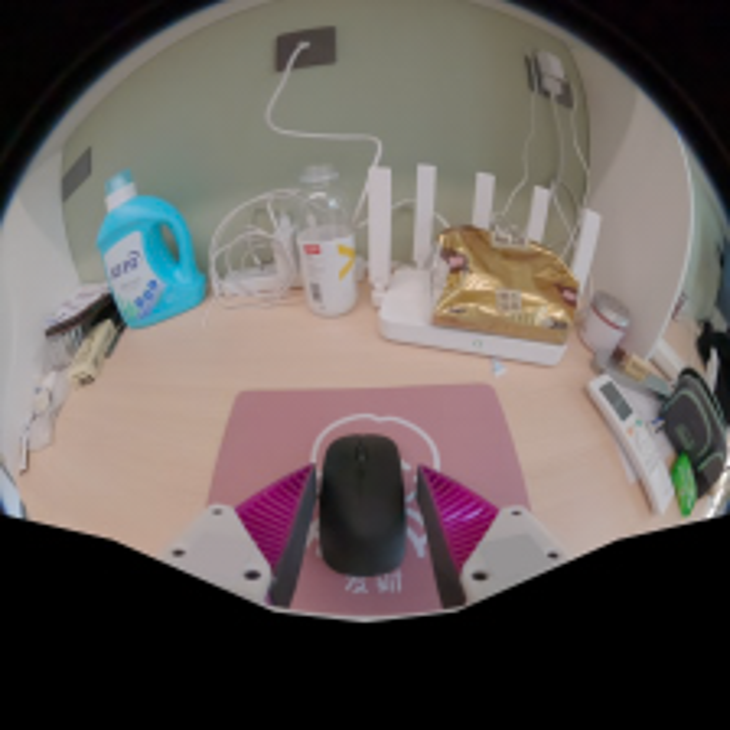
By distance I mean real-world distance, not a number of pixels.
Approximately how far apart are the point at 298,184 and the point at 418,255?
0.695 feet

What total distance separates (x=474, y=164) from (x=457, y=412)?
355 mm

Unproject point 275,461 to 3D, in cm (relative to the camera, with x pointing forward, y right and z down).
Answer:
(22.0, -7.5, 8.1)

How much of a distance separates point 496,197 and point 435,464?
39.6 centimetres

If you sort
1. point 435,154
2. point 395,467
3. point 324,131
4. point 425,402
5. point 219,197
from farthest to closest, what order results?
point 219,197 → point 435,154 → point 324,131 → point 425,402 → point 395,467

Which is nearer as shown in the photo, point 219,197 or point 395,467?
point 395,467

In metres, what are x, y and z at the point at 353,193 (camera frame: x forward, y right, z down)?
(0.369, -0.018, -0.252)

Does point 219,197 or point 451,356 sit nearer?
point 451,356

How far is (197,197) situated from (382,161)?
0.31m

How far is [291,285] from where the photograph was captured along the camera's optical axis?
386 mm

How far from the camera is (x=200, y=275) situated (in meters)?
0.40

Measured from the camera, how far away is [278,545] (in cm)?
8.1

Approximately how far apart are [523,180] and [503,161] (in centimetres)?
4.6

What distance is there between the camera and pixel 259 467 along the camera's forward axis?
21.5 cm

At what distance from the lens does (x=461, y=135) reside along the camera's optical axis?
0.948ft

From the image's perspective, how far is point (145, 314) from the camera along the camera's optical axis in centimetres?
35.9

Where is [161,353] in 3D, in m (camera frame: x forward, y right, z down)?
(0.325, -0.287, -0.015)

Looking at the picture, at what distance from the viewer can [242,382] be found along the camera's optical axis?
28.5 centimetres

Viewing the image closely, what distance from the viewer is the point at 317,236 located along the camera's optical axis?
0.29 m

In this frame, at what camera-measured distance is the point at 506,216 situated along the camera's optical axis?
1.218 feet

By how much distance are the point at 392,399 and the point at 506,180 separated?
37.7 centimetres

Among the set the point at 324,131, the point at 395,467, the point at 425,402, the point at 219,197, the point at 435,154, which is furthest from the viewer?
the point at 219,197

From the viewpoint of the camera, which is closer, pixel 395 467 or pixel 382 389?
pixel 395 467
